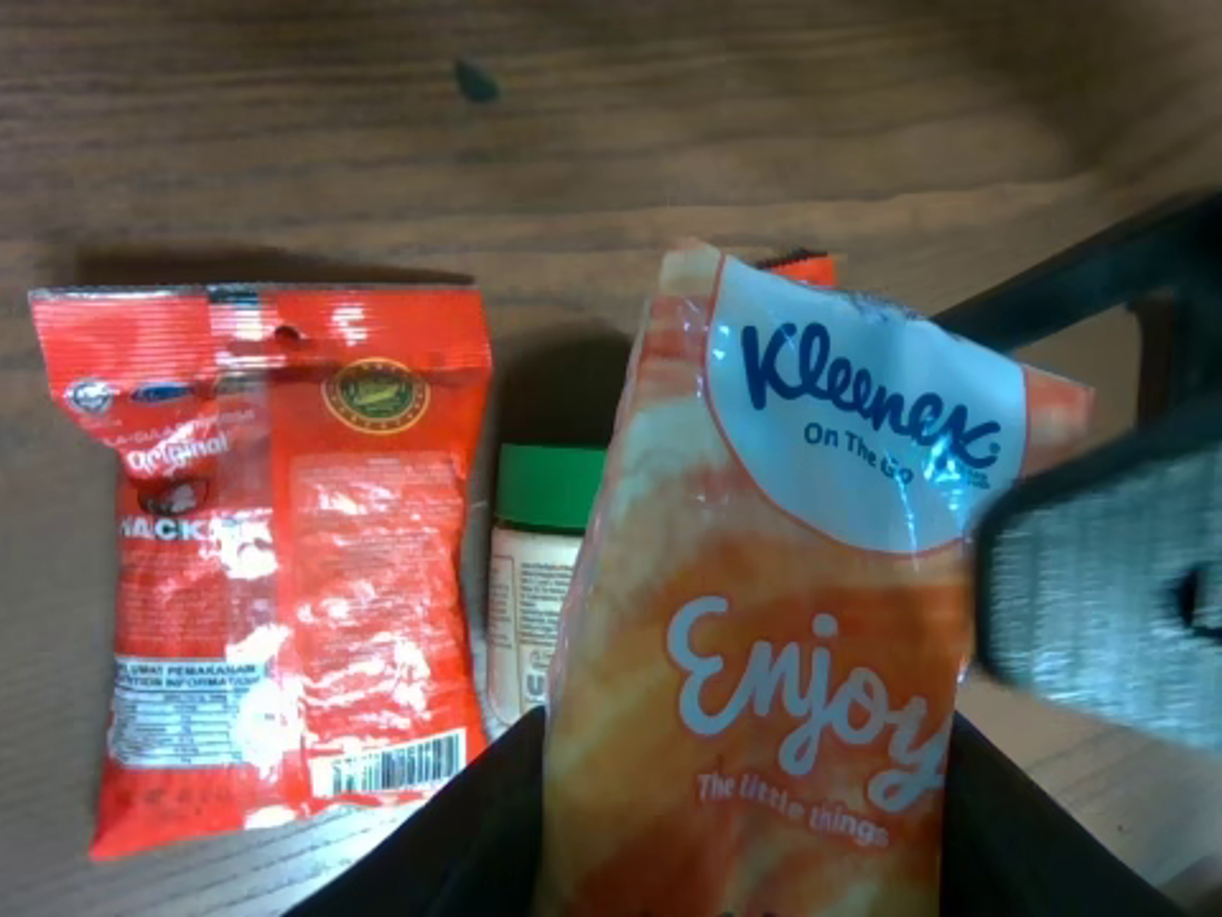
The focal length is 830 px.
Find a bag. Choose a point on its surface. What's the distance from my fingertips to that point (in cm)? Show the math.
Where the fingertips would meet: pixel (723, 752), depth ≈ 9.5 cm
Bag: pixel (281, 403), depth ≈ 23.0 cm
Ahead = object depth - fingertip depth = 23.0 - 9.5 = 13.5 cm
Right of the fingertips ≈ -12.5 cm
Down from the fingertips ≈ -4.9 cm
Straight-line distance = √(ahead² + right² + down²) = √(13.5² + (-12.5)² + (-4.9)²) = 19.0 cm
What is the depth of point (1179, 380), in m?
0.141
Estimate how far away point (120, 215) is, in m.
0.236
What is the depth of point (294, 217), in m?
0.254
